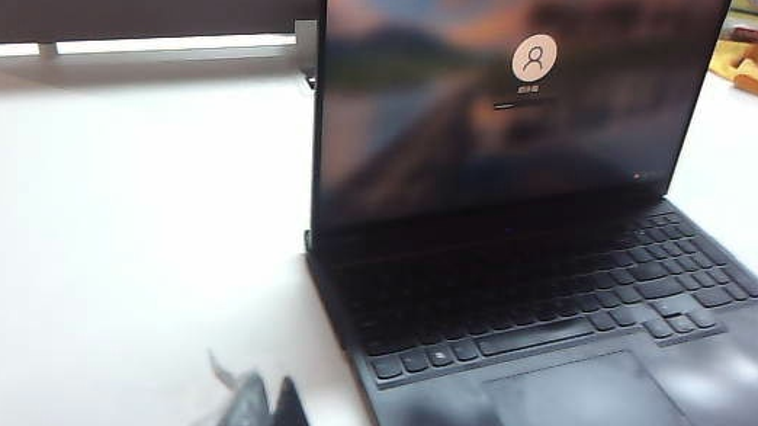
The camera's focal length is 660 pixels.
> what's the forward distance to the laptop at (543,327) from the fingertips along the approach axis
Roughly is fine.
296 mm
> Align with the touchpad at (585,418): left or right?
Right
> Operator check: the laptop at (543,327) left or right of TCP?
Right
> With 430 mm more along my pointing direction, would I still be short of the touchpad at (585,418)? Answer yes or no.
No
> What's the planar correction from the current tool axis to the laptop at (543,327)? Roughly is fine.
163 mm right, 280 mm down
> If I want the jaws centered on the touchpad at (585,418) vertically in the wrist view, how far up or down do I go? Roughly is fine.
285 mm down
